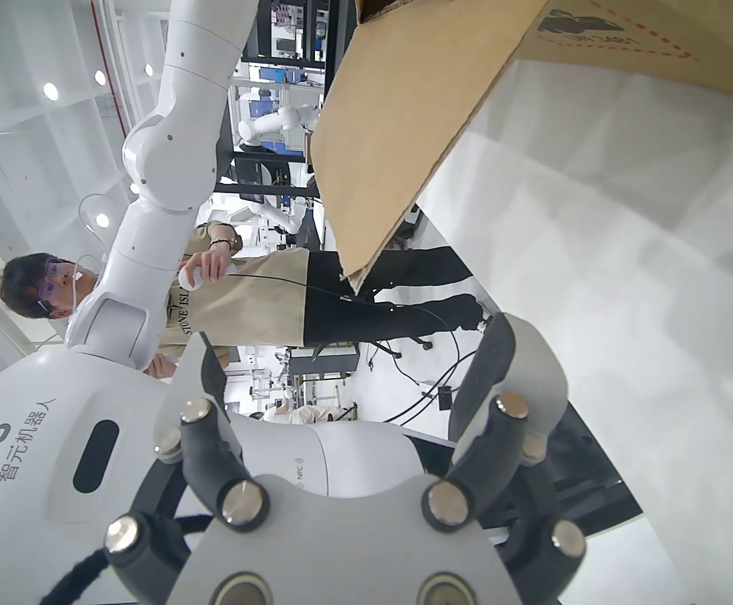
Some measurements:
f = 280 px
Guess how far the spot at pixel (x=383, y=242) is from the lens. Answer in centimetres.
Depth: 10.7 centimetres.
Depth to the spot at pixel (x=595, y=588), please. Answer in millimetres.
The camera is 446 millimetres from the spot at pixel (x=595, y=588).
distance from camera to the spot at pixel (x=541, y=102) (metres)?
The spot at pixel (x=541, y=102) sits about 0.246 metres away.
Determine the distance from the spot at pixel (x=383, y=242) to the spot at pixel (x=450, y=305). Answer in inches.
~36.8 inches
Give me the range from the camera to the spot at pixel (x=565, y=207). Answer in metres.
Maybe 0.230 metres.
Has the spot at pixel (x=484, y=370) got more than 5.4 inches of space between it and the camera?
Nope.
